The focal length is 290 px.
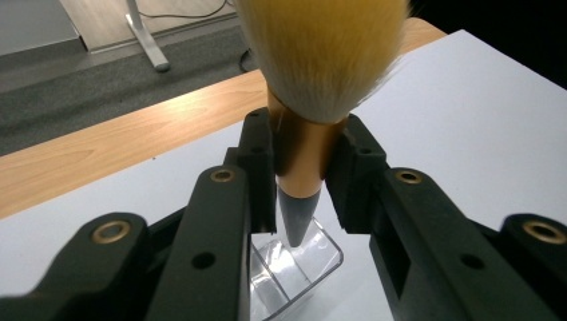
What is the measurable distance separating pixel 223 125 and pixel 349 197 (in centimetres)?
31.0

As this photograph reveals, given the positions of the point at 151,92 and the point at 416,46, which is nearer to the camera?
the point at 416,46

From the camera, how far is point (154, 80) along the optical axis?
132.7 cm

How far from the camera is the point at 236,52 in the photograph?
1.523 meters

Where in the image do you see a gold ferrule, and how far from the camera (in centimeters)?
(301, 154), 10.0 centimeters

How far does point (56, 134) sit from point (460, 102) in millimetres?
1319

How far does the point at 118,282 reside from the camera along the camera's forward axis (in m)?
0.051

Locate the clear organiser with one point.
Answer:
(294, 268)

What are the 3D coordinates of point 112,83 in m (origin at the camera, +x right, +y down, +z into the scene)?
(-0.764, -0.346, 1.291)

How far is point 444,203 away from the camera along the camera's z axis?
6.9 centimetres

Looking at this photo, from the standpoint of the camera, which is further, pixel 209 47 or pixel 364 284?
pixel 209 47

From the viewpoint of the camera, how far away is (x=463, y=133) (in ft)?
1.269

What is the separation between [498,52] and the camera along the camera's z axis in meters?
0.510

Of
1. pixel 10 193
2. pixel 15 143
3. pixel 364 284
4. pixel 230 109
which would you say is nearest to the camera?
pixel 364 284

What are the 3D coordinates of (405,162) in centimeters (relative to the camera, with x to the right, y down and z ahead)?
(14.6, 0.2, 34.7)

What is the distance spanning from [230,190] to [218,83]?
381 mm

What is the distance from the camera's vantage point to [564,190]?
1.129ft

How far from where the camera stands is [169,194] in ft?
0.948

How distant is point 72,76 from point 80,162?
4.135 ft
